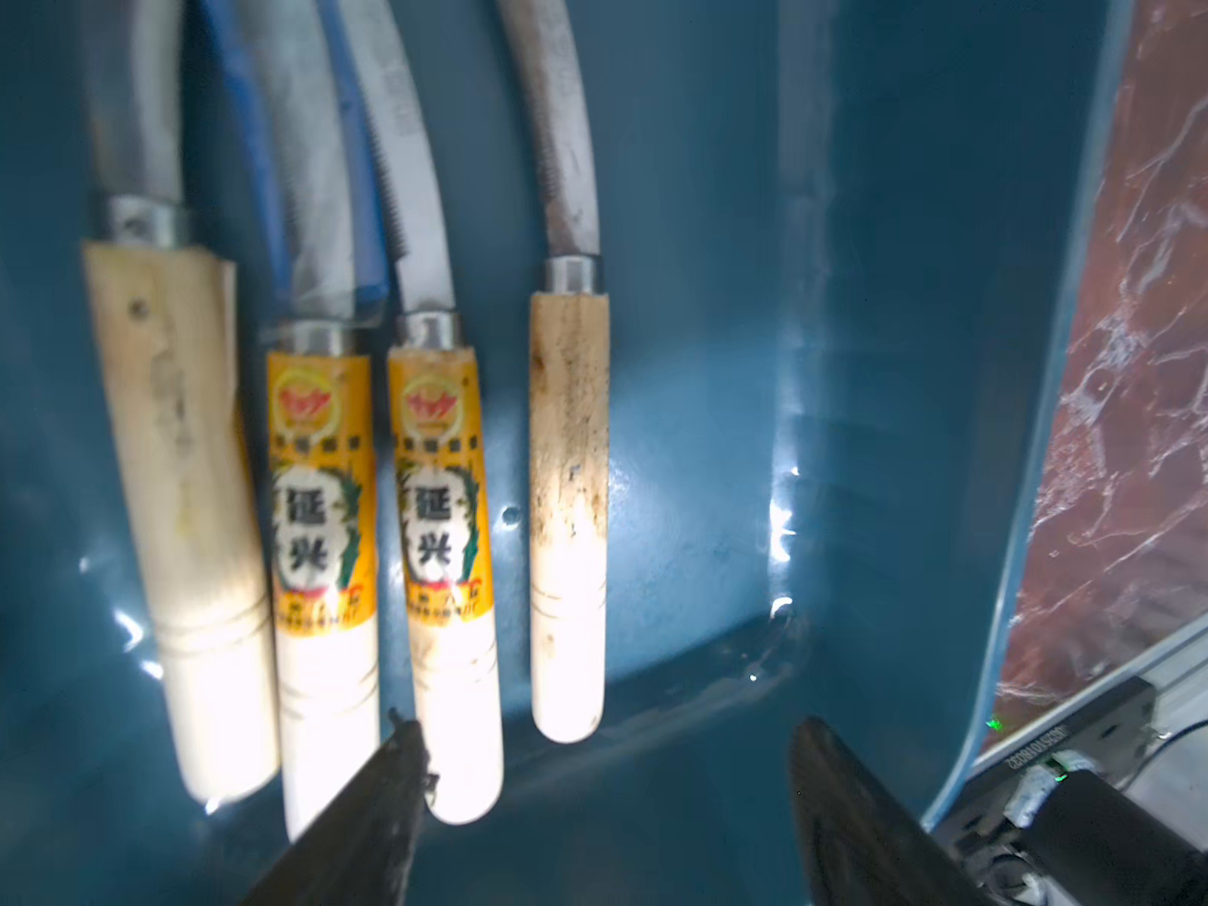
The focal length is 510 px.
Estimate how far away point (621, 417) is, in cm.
16.0
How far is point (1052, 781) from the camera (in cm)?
30.2
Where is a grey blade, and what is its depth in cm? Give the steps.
Pixel: (537, 29)
Edges: (533, 131), (587, 119)
Span in the image = √((587 - 533)² + (131 - 119)²) = 55 px
True span ≈ 1.3 cm
Depth = focal length × true span / span in the image = 510 × 1.3 / 55 = 12.1 cm
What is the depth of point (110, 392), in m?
0.104
